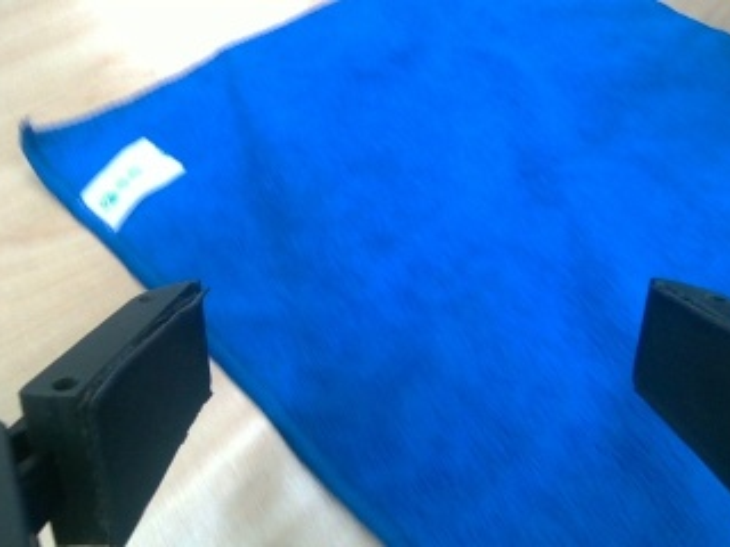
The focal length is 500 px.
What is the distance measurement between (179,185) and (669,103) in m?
0.214

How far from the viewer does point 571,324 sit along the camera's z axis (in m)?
0.158

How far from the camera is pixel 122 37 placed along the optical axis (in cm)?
23.3

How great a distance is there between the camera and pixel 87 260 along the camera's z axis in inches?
6.52

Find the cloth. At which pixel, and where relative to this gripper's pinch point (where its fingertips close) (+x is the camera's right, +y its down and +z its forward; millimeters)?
(477, 206), offset (31, -32, 69)

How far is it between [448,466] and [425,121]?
0.448ft

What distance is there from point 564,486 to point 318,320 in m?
0.084

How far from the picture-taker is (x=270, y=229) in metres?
0.173

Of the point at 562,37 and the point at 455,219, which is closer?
the point at 455,219

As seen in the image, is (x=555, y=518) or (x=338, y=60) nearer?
(x=555, y=518)

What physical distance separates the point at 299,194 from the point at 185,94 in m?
0.076

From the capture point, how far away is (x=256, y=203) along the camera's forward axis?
0.179 metres

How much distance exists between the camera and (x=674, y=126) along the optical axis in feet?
0.697

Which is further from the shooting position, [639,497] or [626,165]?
[626,165]

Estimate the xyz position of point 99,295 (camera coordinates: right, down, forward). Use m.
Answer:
(-0.085, 0.007, 0.159)

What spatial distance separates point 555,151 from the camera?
0.200m

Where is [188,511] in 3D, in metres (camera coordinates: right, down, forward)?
(-0.045, 0.061, 0.126)

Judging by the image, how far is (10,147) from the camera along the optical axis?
192 millimetres
